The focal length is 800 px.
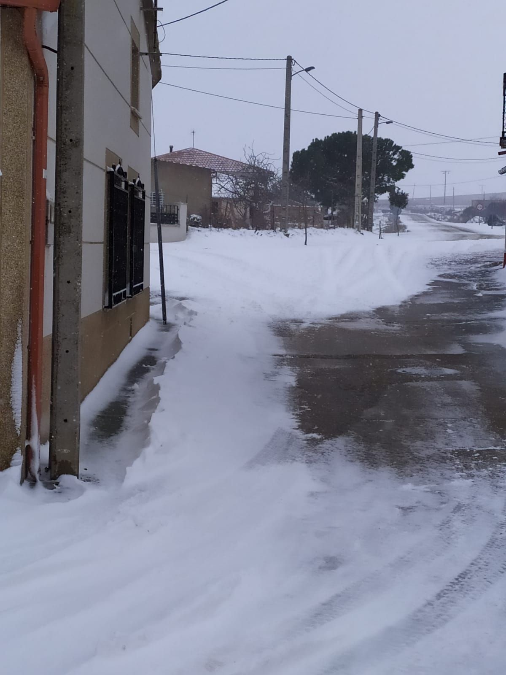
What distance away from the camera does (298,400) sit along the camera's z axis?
7.70 m

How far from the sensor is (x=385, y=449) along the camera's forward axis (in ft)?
19.9

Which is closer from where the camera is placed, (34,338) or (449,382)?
(34,338)

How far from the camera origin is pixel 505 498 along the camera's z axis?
194 inches

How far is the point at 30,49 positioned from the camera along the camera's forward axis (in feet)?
15.0

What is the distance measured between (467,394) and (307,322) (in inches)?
233

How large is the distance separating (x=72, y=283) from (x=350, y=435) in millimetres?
2745

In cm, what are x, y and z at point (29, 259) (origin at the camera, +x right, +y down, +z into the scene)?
(-132, -46, 472)

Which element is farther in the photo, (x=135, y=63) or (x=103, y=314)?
(x=135, y=63)

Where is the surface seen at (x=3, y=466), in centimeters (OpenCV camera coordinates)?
(-144, 74, 458)

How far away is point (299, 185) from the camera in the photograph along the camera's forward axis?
166 ft

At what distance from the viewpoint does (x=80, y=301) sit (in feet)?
15.9

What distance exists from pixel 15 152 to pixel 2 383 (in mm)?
1318

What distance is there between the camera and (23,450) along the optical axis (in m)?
4.71

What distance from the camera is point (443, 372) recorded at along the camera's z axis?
9.23 metres

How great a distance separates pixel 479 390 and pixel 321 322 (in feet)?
19.2

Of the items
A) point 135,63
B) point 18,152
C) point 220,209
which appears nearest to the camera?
point 18,152

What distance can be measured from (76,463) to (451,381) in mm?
4999

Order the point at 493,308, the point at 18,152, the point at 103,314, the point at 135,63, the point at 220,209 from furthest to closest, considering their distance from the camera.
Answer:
the point at 220,209 > the point at 493,308 > the point at 135,63 > the point at 103,314 > the point at 18,152

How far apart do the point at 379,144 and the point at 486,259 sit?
90.8ft

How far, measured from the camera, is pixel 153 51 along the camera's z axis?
12875mm

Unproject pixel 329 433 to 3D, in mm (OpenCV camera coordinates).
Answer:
(624, 784, 6531)
